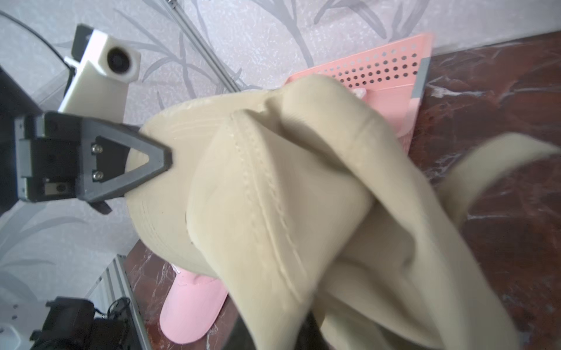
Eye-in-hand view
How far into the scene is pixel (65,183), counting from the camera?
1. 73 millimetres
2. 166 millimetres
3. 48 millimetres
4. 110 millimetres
2
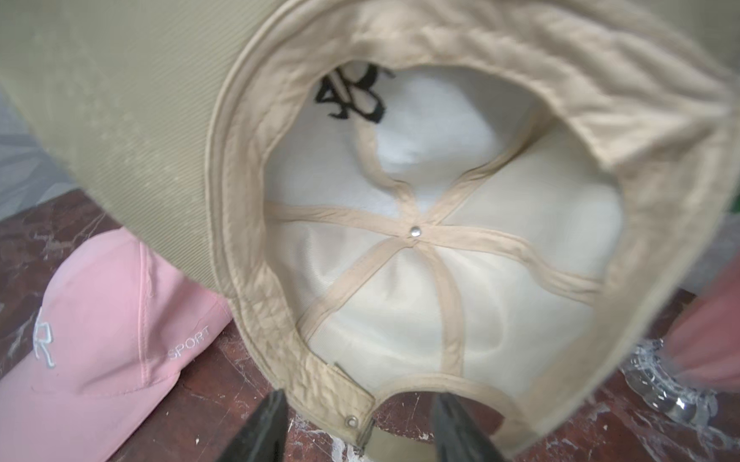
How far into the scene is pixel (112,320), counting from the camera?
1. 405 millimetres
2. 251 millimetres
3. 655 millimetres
2
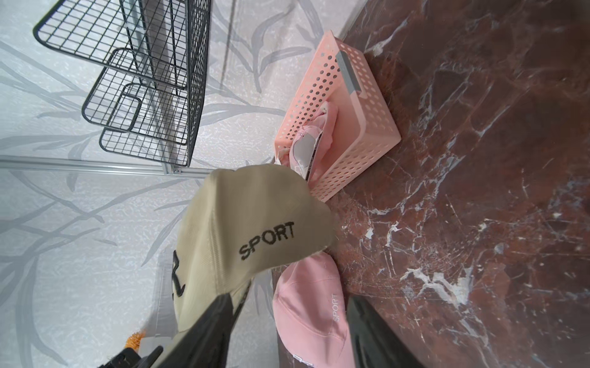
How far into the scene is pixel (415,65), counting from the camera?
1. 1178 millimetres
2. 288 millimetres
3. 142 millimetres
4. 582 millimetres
2
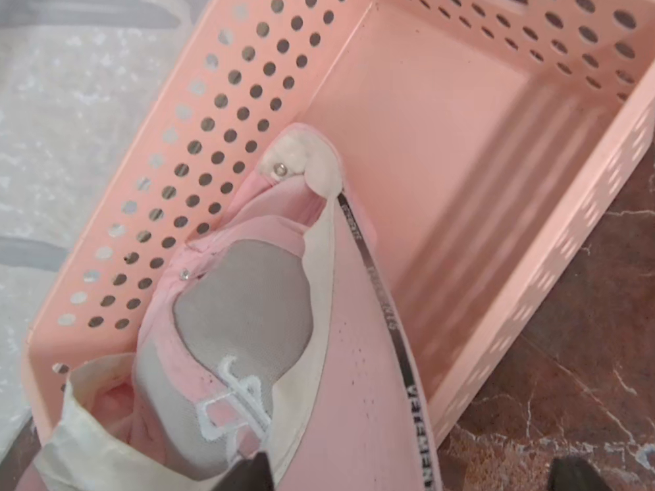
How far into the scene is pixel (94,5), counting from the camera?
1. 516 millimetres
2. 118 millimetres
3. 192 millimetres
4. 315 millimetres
4
